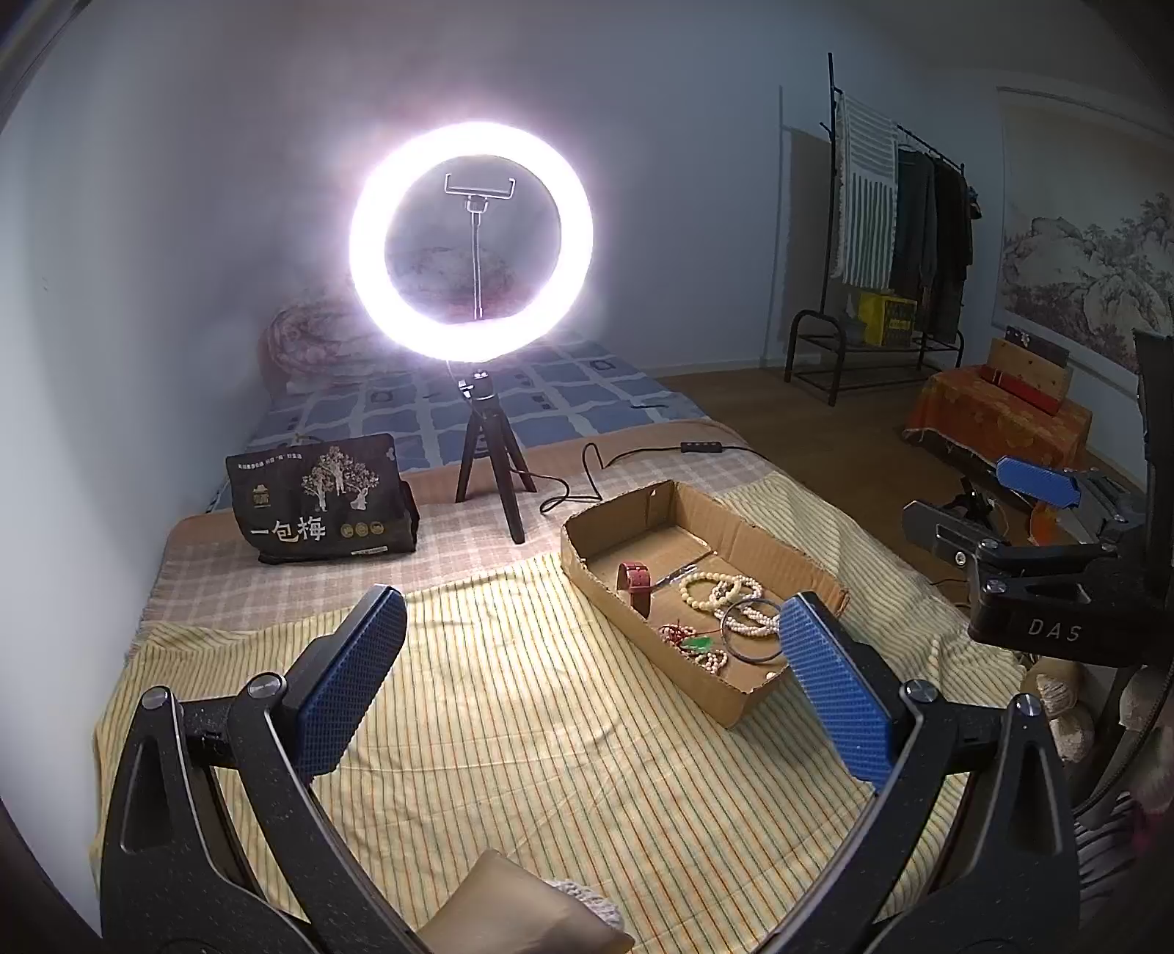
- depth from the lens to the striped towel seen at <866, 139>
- About 55.3 inches.
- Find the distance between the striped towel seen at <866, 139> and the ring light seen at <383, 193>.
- About 88.0 inches.
